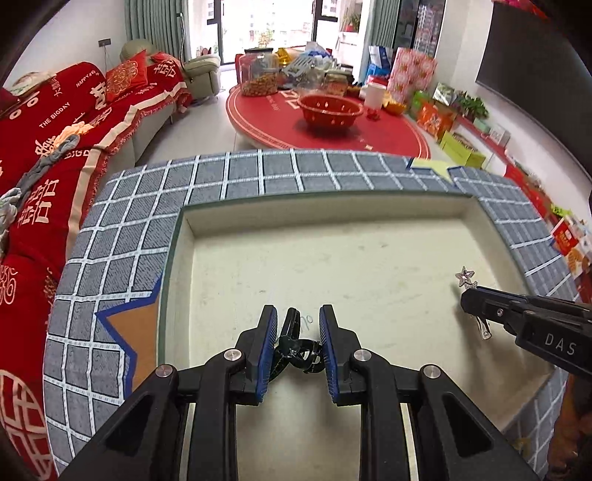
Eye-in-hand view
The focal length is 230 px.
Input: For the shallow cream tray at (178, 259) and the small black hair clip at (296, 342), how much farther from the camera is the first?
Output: 3.1 centimetres
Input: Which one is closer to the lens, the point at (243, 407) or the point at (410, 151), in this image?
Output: the point at (243, 407)
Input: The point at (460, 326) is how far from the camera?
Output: 14.1 centimetres
